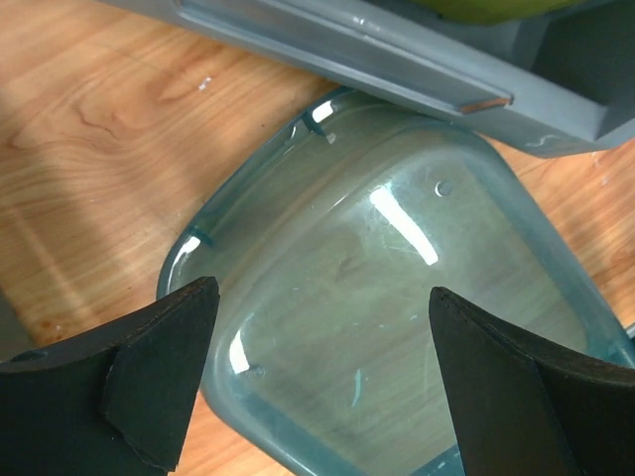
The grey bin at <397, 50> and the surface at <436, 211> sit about 14.3 cm from each other.
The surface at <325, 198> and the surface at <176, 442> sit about 17.8 cm from each other.
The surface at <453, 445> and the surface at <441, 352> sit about 26.7 cm from each other.
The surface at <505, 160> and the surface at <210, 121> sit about 20.9 cm from each other.
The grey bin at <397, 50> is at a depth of 16.1 cm.
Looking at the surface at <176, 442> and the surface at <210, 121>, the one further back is the surface at <210, 121>.
